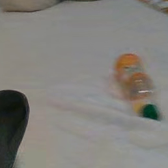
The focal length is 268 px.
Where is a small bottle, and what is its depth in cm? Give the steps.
Location: (135, 84)
Opposite edges: (122, 96), (152, 80)
Size in pixels = √((152 − 122)² + (96 − 80)²) = 34 px
Real size ≈ 6.3 cm
Depth = focal length × real size ÷ size in pixels = 268 × 6.3 ÷ 34 = 49.7 cm
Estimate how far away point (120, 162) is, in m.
0.367
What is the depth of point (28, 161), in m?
0.382
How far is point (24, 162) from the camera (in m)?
0.380
